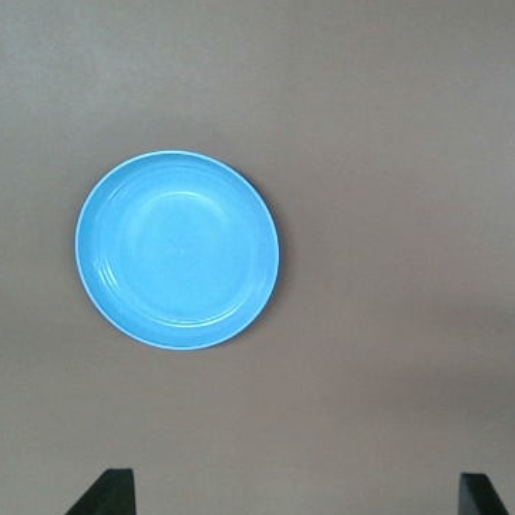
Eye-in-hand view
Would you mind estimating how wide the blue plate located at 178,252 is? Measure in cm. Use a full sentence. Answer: The blue plate located at 178,252 measures 19.8 cm across.
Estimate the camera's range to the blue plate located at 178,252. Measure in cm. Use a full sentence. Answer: From the lens, the blue plate located at 178,252 is about 55.2 cm away.
